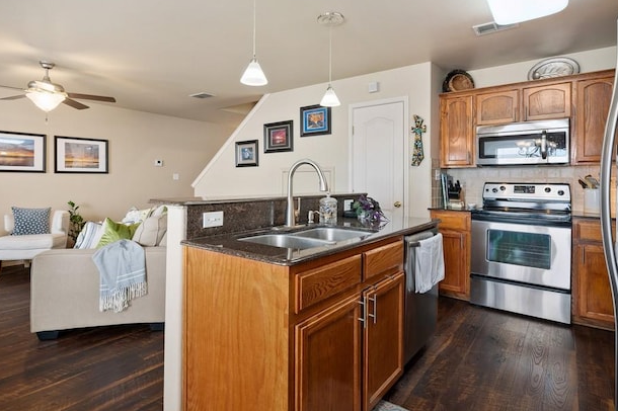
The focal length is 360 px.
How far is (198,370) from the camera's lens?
5.19ft

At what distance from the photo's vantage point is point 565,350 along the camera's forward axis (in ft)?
8.59

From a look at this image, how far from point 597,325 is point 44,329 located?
4362mm

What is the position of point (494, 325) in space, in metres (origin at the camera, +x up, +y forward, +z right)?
(-1.01, 3.09, 1.57)

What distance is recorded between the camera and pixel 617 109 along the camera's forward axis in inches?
45.8

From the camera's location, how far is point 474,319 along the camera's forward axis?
127 inches

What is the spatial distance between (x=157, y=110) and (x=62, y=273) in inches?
174

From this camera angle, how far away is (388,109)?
419cm

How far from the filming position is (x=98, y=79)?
456cm

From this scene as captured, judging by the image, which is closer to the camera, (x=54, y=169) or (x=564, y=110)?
(x=564, y=110)

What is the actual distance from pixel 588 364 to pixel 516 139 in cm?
208

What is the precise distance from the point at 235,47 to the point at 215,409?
3124mm

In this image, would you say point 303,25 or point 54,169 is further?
point 54,169

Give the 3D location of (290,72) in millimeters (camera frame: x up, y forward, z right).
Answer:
(1564, 4267, -220)

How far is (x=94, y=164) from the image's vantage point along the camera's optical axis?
234 inches

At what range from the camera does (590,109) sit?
323cm

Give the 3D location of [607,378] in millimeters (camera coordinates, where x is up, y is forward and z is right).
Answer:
(-1049, 2230, 1812)

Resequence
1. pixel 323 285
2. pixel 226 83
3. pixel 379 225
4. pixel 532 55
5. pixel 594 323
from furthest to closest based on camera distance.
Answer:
pixel 226 83
pixel 532 55
pixel 594 323
pixel 379 225
pixel 323 285

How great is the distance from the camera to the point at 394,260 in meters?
1.99

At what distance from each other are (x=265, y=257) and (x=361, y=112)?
3.43 meters

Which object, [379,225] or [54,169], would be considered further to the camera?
[54,169]

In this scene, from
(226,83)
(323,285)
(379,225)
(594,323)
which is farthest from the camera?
(226,83)

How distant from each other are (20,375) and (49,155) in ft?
14.1
